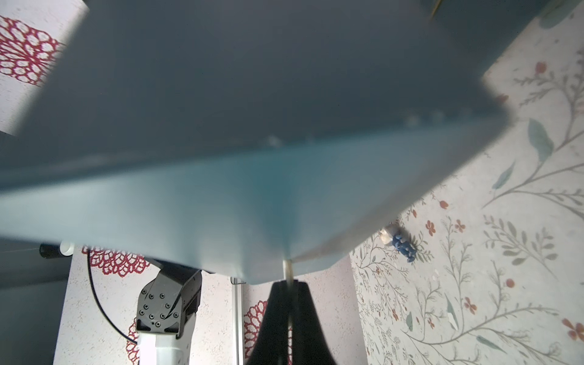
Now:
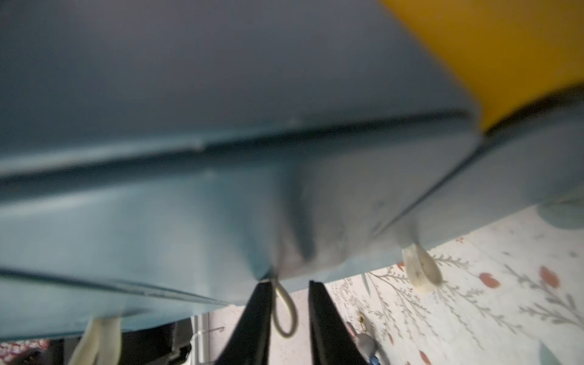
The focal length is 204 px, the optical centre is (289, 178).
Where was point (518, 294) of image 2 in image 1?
[519, 94]
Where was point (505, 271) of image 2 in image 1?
[513, 82]
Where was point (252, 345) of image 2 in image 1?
on the gripper
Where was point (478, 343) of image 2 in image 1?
[487, 155]
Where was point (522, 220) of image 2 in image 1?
[528, 36]
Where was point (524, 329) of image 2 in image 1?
[520, 117]
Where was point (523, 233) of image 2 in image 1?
[528, 45]
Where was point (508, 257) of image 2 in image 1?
[516, 70]
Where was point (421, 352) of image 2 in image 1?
[440, 203]
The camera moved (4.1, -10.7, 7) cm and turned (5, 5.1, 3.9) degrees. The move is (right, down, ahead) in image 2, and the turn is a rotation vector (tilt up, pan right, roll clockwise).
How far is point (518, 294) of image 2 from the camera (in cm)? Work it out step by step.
Match in image 1: (519, 94)
Lens distortion: small, but non-square pixels can throw off triangulation
Estimated depth ≈ 9.8 cm
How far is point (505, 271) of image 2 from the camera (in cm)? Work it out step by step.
Match in image 1: (513, 82)
Lens distortion: small, but non-square pixels can throw off triangulation
Estimated depth ≈ 10.2 cm
